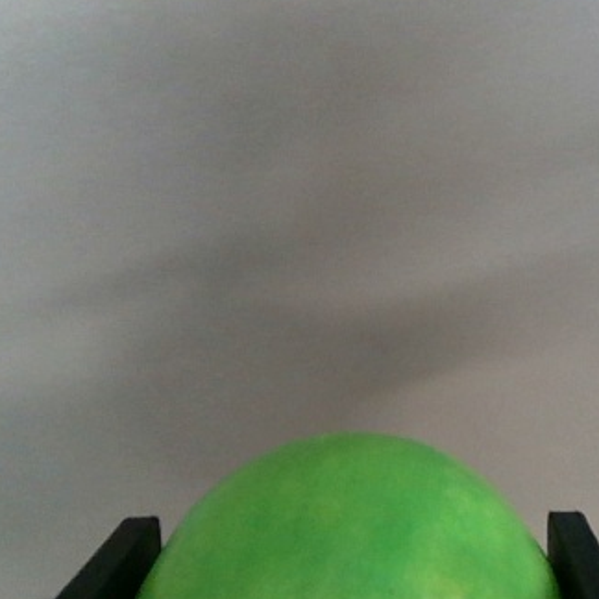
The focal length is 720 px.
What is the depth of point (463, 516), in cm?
12.1
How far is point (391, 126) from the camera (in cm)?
23.1
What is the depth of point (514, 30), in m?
0.217
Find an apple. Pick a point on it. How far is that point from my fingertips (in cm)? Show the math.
Where the fingertips would meet: pixel (354, 531), depth ≈ 16.4 cm
Apple: pixel (354, 574), depth ≈ 10.8 cm
Ahead = object depth - fingertip depth = 10.8 - 16.4 = -5.6 cm
Right of the fingertips ≈ 0.4 cm
Down from the fingertips ≈ -1.4 cm
Total distance = √(ahead² + right² + down²) = √((-5.6)² + 0.4² + (-1.4)²) = 5.8 cm
